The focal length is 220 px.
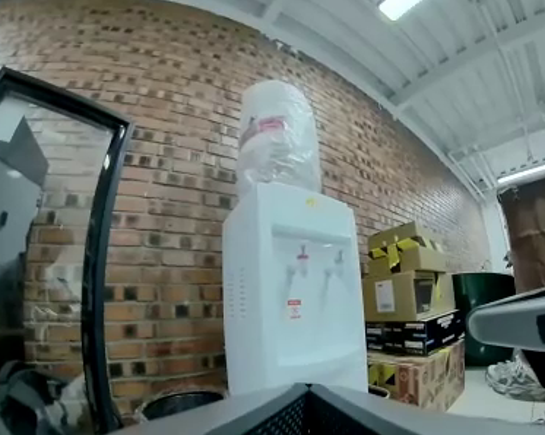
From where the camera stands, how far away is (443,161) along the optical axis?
9.445 feet

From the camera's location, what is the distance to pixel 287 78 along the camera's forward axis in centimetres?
144.0

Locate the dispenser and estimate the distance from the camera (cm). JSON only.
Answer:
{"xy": [290, 305], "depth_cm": 44.1}

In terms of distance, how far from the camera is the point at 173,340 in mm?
623

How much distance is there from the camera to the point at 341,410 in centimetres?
6.0

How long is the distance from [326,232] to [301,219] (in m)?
0.075

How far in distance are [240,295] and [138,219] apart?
1.581 ft

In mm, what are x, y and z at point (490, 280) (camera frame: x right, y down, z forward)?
(1411, 328, 989)

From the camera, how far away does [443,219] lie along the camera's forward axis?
2.106m

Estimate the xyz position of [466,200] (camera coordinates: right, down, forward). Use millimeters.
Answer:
(3388, -504, 3129)

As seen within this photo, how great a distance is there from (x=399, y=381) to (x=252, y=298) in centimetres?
68.2

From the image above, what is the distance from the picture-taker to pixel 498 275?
3.166 ft

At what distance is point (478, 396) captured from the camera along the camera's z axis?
57.0 cm

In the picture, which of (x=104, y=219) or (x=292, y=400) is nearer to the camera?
(x=292, y=400)

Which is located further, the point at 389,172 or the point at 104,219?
the point at 389,172

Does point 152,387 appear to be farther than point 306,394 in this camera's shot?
Yes

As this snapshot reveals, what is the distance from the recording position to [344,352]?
41.9cm

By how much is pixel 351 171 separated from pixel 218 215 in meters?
0.934
